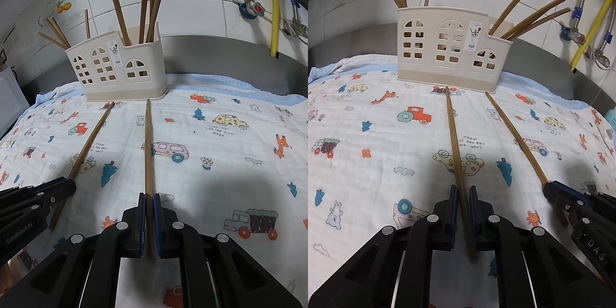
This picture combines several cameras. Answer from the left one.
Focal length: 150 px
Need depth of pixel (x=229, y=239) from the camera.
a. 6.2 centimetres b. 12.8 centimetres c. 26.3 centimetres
a
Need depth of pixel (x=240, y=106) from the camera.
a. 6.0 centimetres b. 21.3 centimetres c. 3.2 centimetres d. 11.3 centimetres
b
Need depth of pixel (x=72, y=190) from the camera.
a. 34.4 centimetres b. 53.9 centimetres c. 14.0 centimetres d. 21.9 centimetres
c
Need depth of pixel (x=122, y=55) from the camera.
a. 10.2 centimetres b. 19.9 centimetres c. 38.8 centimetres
b
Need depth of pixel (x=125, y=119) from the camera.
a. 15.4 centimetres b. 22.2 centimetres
b
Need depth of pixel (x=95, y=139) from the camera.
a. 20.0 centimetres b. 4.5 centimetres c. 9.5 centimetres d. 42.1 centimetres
a
